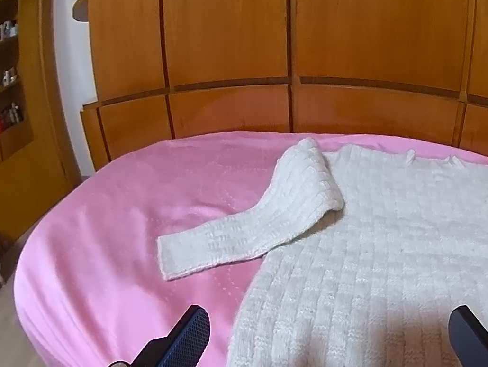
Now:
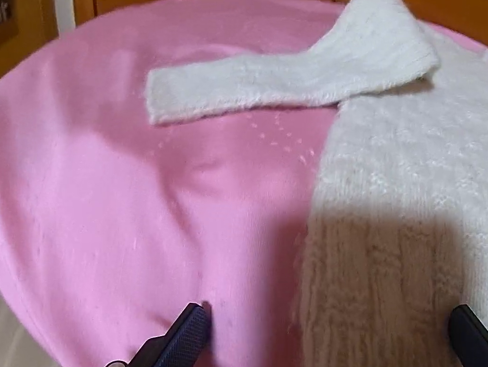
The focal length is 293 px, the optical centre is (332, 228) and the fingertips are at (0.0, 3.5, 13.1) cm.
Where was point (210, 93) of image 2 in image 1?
[193, 259]
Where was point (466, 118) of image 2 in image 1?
[357, 241]
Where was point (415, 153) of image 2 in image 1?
[298, 285]
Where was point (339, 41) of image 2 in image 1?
[273, 197]
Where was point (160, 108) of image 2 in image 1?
[168, 271]
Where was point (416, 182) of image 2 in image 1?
[290, 304]
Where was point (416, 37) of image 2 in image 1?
[316, 189]
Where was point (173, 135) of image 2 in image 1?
[176, 287]
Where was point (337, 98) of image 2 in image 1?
[262, 252]
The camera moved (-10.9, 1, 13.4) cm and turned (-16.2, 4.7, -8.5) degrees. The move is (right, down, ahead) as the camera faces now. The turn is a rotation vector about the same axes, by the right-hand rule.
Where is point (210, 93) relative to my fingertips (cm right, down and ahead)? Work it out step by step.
Match in image 1: (193, 259)
Lens distortion: too large to triangulate
Depth by eye ≈ 16.2 cm
Right of the camera ≈ -7.8 cm
Down from the camera ≈ -8.6 cm
From the fingertips = (right, down, depth) - fingertips = (-7.8, -8.6, 16.2) - (0.0, 3.5, 13.1) = (-7.8, -12.1, 3.1) cm
Between the fingers? no
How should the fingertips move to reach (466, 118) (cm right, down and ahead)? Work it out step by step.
Match in image 1: (357, 241)
Lens distortion: too large to triangulate
Depth by eye ≈ 21.2 cm
Right of the camera ≈ 11.1 cm
Down from the camera ≈ -9.0 cm
From the fingertips = (right, down, depth) - fingertips = (11.1, -9.0, 21.2) - (0.0, 3.5, 13.1) = (11.1, -12.5, 8.1) cm
Between the fingers? no
